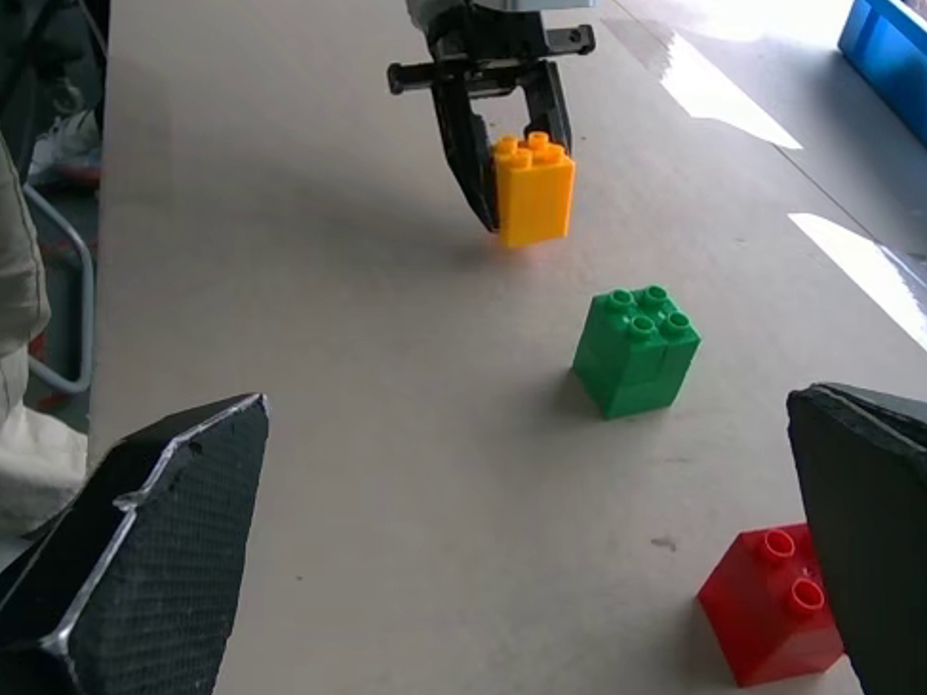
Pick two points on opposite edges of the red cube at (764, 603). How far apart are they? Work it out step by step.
True size ≈ 4.5 cm
Endpoints: (743, 531), (787, 679)
Size in pixels = √((787 - 743)² + (679 - 531)²) = 154 px
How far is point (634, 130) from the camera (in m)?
0.447
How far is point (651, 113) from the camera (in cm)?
46.6
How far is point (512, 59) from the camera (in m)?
0.320
